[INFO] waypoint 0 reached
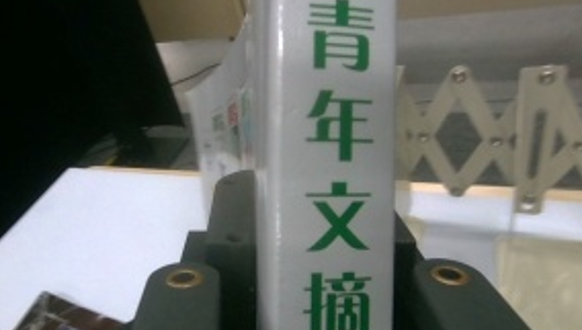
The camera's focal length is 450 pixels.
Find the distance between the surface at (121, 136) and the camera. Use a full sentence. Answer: The distance between the lens and the surface at (121, 136) is 1687 millimetres.
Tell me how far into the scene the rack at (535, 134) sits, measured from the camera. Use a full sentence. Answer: The camera's distance to the rack at (535, 134) comes out to 329 millimetres.
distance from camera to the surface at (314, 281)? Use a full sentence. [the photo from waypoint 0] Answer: Measured from the camera, the surface at (314, 281) is 66 millimetres away.
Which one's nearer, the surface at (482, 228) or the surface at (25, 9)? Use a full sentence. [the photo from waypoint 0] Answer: Checking the surface at (482, 228) against the surface at (25, 9), the one with less depth is the surface at (482, 228).
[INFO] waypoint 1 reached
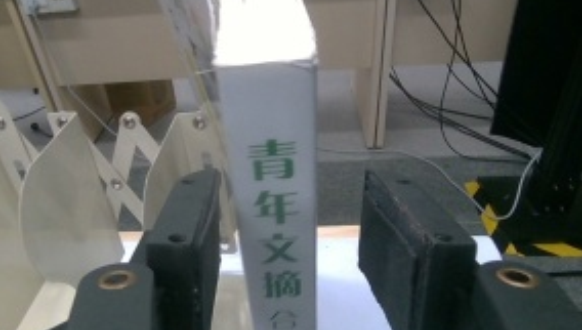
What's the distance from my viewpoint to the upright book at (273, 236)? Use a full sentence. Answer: The estimated depth of the upright book at (273, 236) from the camera is 94 millimetres.
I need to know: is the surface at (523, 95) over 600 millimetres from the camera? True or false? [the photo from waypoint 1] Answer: true
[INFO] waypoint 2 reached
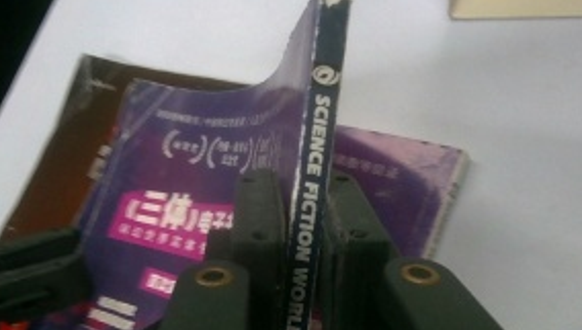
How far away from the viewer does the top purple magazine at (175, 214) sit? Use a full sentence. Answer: The z-distance from the camera to the top purple magazine at (175, 214) is 195 millimetres.
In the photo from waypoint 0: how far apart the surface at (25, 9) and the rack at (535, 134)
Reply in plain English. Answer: Straight-line distance, the surface at (25, 9) to the rack at (535, 134): 1539 millimetres.
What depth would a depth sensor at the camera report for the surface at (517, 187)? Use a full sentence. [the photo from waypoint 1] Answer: In camera coordinates, the surface at (517, 187) has a depth of 1485 millimetres.
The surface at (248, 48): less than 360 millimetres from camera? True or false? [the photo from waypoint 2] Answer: true
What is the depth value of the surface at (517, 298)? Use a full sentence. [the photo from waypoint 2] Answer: The distance between the lens and the surface at (517, 298) is 134 millimetres.
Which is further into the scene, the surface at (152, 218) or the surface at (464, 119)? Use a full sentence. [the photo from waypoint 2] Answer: Comparing the surface at (152, 218) with the surface at (464, 119), the object at greater depth is the surface at (152, 218).
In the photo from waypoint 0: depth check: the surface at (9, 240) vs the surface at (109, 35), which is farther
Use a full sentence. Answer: For the surface at (9, 240) versus the surface at (109, 35), the deeper object is the surface at (109, 35).
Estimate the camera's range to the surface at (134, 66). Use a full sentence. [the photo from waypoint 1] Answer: The distance from the camera to the surface at (134, 66) is 1522 millimetres.
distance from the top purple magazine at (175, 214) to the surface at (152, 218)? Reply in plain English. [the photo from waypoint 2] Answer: Straight-line distance, the top purple magazine at (175, 214) to the surface at (152, 218): 14 millimetres.
